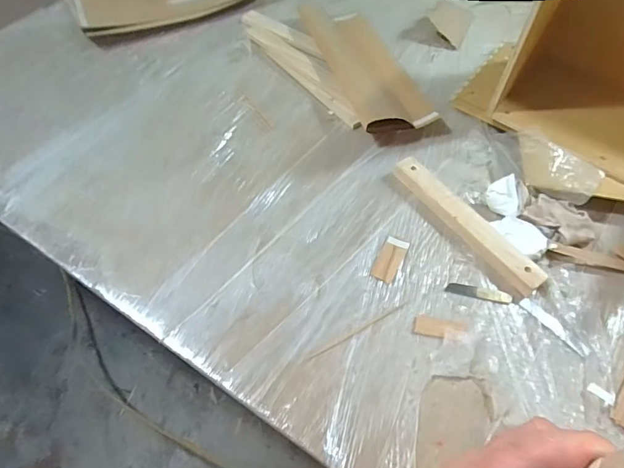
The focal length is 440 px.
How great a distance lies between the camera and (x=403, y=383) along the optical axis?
56.6cm

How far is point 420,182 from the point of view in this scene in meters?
0.719

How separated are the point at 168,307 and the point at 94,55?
1.848ft

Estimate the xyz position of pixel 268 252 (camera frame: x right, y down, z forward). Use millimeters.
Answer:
(-66, 28, 665)

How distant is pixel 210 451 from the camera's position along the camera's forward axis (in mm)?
1247

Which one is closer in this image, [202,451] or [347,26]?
[347,26]

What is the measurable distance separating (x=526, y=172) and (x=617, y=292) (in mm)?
227

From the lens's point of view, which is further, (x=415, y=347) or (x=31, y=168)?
(x=31, y=168)

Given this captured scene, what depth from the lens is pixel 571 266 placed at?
0.658 meters

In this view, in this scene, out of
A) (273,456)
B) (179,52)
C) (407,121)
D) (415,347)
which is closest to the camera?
(415,347)

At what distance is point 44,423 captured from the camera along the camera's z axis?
1.296 m

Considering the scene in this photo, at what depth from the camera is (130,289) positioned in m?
0.627

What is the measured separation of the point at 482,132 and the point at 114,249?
2.211ft

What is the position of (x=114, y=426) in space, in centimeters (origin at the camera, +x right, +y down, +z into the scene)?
(-56.4, 54.9, 127.7)

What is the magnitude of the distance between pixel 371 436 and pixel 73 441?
1058 mm

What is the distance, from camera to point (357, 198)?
0.732m

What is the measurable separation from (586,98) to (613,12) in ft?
0.498

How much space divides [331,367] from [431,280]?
0.198m

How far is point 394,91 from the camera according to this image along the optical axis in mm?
846

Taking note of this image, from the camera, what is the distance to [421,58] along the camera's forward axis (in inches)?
37.46

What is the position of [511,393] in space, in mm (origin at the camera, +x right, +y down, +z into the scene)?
(257, 205, 567)

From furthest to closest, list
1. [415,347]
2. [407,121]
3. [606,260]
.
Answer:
1. [407,121]
2. [606,260]
3. [415,347]

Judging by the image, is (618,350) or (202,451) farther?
(202,451)
